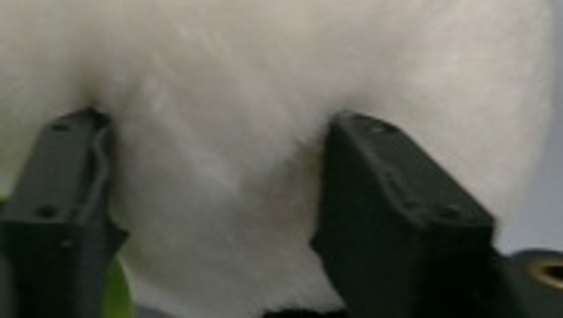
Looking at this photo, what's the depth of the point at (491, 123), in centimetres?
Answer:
10.3
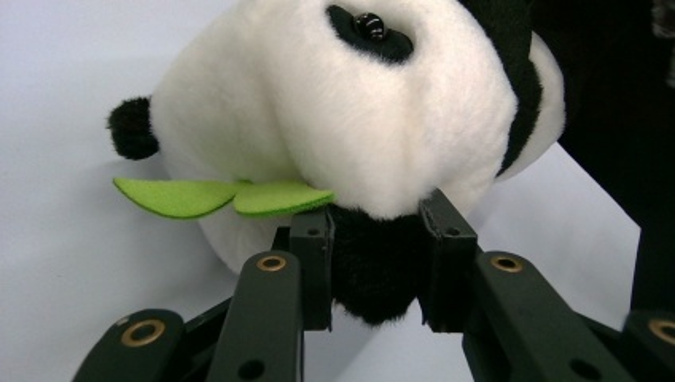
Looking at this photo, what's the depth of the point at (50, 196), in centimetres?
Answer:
13.4
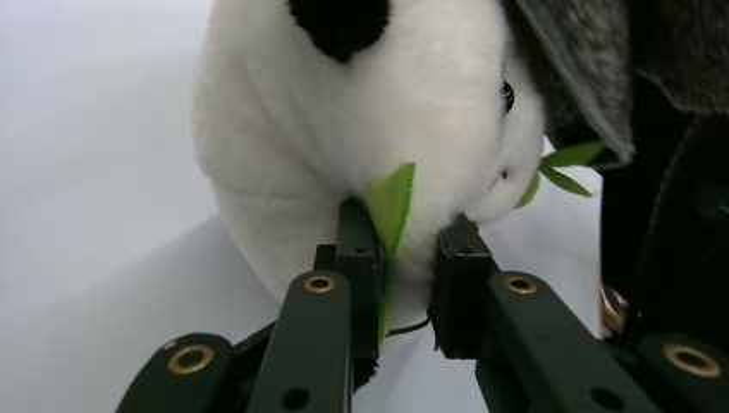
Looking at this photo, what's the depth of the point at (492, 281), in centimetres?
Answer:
7.3
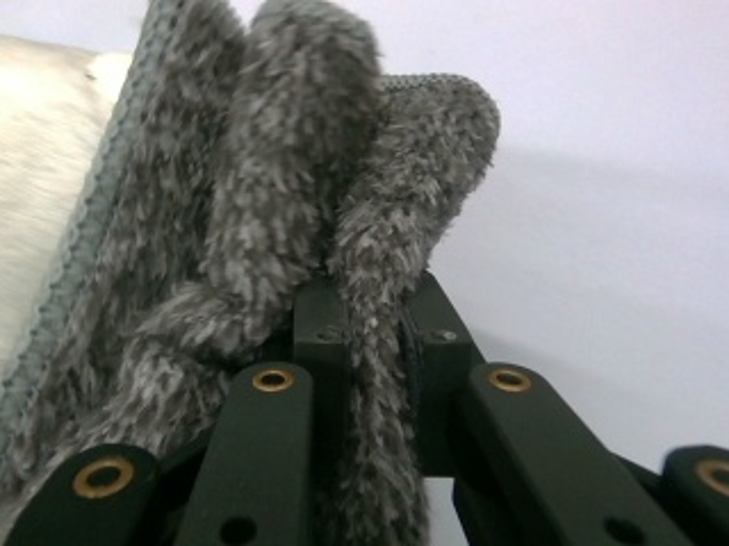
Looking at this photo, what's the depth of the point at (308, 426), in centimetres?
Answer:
6.2
